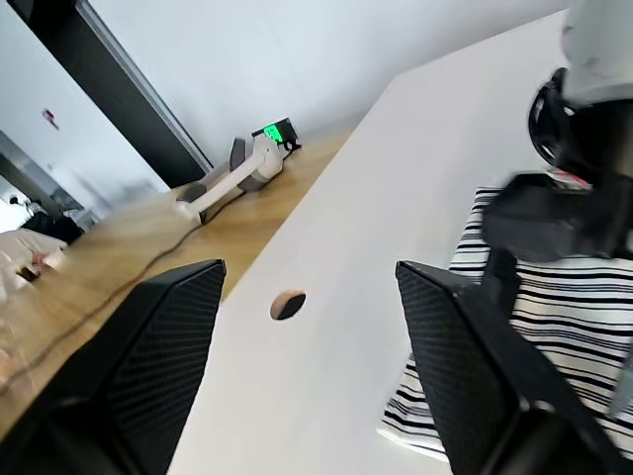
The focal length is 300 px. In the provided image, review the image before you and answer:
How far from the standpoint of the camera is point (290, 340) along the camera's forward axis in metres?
0.31

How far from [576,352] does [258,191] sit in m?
0.66

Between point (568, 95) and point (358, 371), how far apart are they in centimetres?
22.0

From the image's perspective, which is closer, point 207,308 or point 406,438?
point 207,308

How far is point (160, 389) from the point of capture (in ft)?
0.21

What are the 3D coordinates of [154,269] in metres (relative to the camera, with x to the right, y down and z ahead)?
(-0.374, 0.036, 0.687)

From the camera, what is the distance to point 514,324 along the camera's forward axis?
212mm

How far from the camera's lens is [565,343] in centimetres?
18.9

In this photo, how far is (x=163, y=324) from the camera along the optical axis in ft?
0.21

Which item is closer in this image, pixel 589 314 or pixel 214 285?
pixel 214 285

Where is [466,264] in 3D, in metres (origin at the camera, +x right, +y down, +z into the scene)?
(0.133, 0.010, 0.269)

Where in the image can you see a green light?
(274, 133)

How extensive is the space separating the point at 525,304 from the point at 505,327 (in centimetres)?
19.7

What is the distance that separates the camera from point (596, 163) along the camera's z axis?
5.32 inches

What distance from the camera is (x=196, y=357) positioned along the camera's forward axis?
8.0cm

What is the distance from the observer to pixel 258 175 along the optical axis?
2.313 ft

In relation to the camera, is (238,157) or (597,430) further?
(238,157)

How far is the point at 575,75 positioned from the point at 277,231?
43.8 centimetres
